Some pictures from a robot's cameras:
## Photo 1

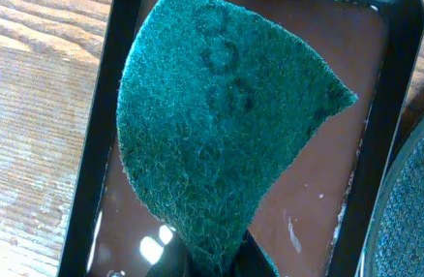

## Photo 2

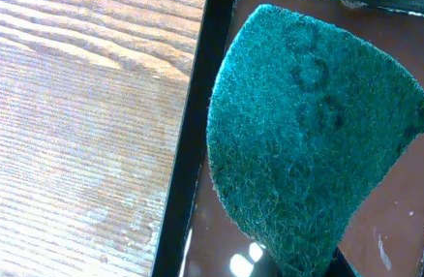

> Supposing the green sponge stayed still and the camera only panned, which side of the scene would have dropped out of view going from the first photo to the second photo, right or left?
Right.
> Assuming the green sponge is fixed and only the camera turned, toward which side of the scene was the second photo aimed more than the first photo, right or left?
Left.
